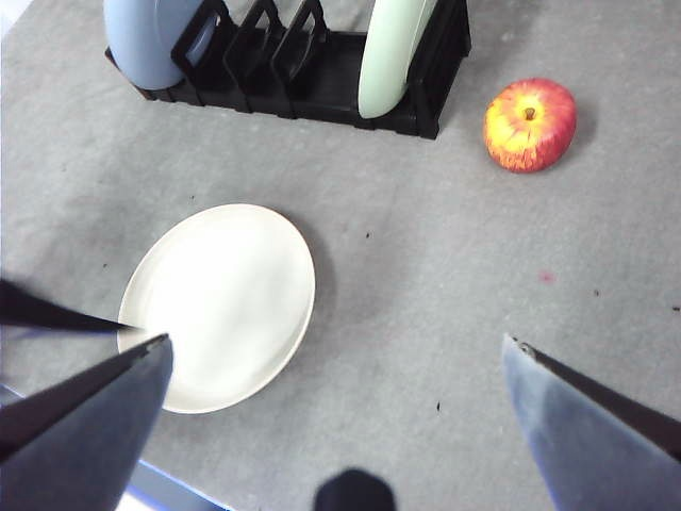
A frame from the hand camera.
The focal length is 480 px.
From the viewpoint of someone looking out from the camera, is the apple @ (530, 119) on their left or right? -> right
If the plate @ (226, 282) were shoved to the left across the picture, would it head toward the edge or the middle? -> the edge
